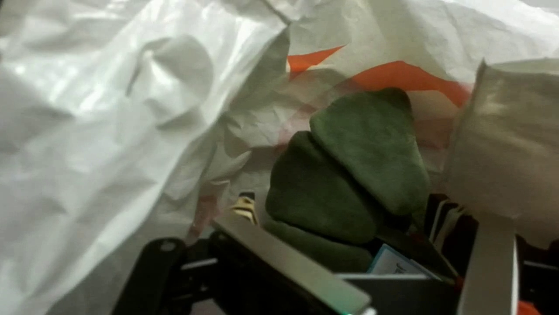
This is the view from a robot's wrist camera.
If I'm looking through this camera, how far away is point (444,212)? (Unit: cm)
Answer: 14.5 centimetres
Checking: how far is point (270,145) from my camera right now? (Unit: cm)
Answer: 22.8 centimetres
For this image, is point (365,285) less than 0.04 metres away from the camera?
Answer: no
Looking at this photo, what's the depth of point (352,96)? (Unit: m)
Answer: 0.197 metres
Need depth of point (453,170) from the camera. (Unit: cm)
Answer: 16.8 centimetres
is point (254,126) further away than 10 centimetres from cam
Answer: yes
